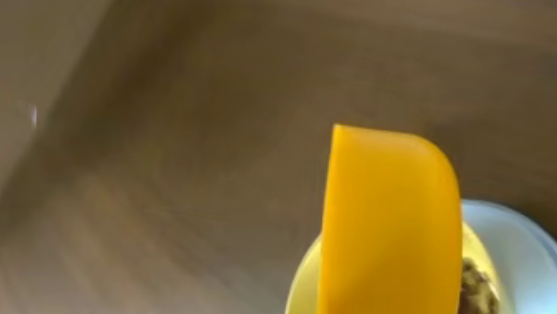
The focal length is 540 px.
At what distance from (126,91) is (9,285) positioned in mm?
309

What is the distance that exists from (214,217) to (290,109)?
122mm

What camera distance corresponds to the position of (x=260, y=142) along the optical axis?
50.1cm

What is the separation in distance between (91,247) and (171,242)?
0.154 m

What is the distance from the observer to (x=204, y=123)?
58.0 centimetres

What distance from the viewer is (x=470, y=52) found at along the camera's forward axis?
377 mm

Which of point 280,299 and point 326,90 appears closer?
point 280,299

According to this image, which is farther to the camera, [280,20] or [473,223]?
[280,20]

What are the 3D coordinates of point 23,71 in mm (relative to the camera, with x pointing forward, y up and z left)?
(884, 132, 396)

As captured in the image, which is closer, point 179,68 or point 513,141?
point 513,141

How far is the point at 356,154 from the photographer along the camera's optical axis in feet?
0.412

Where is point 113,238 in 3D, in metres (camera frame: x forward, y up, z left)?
(0.614, -0.092, 0.183)

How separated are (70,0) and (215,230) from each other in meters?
0.569

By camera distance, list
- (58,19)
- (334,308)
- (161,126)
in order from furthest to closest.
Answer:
(58,19)
(161,126)
(334,308)

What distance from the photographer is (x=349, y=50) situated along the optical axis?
0.467 metres

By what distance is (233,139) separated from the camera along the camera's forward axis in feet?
1.742

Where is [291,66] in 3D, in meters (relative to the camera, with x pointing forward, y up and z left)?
(0.514, 0.084, -0.014)

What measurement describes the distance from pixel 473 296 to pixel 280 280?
18.5cm

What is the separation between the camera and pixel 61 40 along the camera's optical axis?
898mm

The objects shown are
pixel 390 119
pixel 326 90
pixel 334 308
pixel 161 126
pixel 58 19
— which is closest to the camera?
pixel 334 308

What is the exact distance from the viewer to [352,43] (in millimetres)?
467

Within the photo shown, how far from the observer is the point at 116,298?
1.841 feet

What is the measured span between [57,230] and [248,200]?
35.7cm
